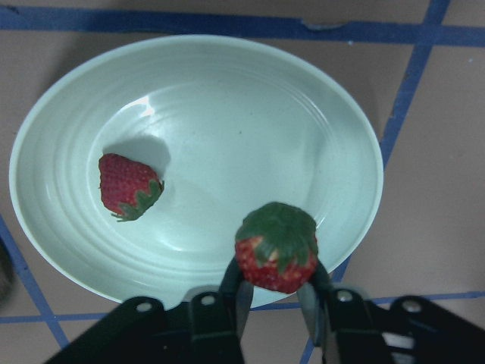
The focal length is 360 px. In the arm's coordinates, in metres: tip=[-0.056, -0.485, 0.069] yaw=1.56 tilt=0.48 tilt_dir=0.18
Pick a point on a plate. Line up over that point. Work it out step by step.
Plate: at (243, 127)
Going straight down, the gripper lands at: (258, 178)
Error right in the picture ≈ -0.007 m
Error up in the picture ≈ 0.036 m
Picture right, in the arm's axes = (cos(yaw), sin(yaw)) = (cos(1.56), sin(1.56)) = (0.011, 1.000)
Picture up, in the arm's axes = (-sin(yaw), cos(yaw)) = (-1.000, 0.011)
Move = error right × picture right + error up × picture up = -0.007 × (0.011, 1.000) + 0.036 × (-1.000, 0.011) = (-0.036, -0.007) m
Target = tip + move = (-0.056, -0.485) + (-0.036, -0.007) = (-0.092, -0.492) m
Distance to move = √((-0.036)² + (-0.007)²) = 0.037 m
Already lined up (within 0.02 m)? 0.037 ≥ 0.02, so no
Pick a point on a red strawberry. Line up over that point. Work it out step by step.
Red strawberry: at (130, 186)
Going straight down, the gripper lands at: (258, 178)
Error right in the picture ≈ -0.065 m
Error up in the picture ≈ 0.020 m, ignoring height (the point only appears below the landing spot because of the viewpoint)
Picture right, in the arm's axes = (cos(yaw), sin(yaw)) = (cos(1.56), sin(1.56)) = (0.011, 1.000)
Picture up, in the arm's axes = (-sin(yaw), cos(yaw)) = (-1.000, 0.011)
Move = error right × picture right + error up × picture up = -0.065 × (0.011, 1.000) + 0.020 × (-1.000, 0.011) = (-0.021, -0.065) m
Target = tip + move = (-0.056, -0.485) + (-0.021, -0.065) = (-0.077, -0.550) m
Distance to move = √((-0.021)² + (-0.065)²) = 0.068 m
Already lined up (within 0.02 m)? 0.068 ≥ 0.02, so no
